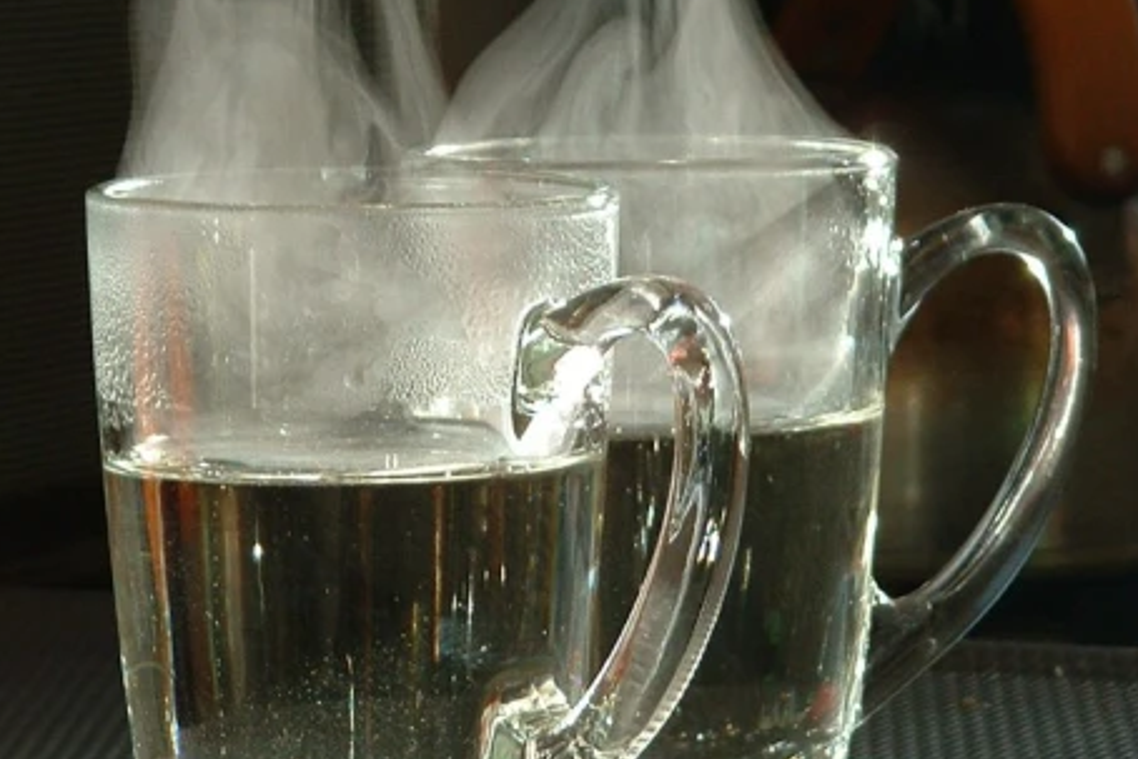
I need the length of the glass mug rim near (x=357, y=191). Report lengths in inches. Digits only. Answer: 3.1
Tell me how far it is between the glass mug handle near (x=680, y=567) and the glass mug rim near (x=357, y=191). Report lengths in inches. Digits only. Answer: 3.2
